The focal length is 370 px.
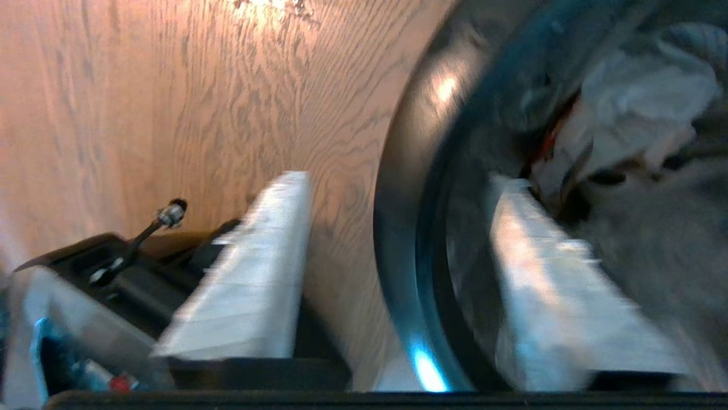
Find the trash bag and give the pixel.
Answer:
[654,257]

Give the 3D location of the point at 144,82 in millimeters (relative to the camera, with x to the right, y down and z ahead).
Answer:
(-344, -191, 564)

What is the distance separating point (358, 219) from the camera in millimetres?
506

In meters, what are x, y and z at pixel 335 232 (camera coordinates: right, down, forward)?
(-0.044, 0.038, 0.528)

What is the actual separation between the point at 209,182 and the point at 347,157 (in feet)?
0.82

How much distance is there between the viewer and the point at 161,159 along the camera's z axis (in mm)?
606

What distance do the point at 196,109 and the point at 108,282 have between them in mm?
266

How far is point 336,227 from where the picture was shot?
1.721ft

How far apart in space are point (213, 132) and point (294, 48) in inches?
7.39

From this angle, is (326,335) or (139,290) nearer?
(139,290)

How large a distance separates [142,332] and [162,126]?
0.34 m

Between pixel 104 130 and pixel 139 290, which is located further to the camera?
pixel 104 130

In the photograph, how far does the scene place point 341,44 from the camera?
432mm

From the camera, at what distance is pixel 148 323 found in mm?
390

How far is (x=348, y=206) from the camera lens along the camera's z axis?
19.89 inches

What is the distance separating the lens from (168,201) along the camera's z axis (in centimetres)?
63.3

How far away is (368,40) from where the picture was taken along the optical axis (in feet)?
1.38
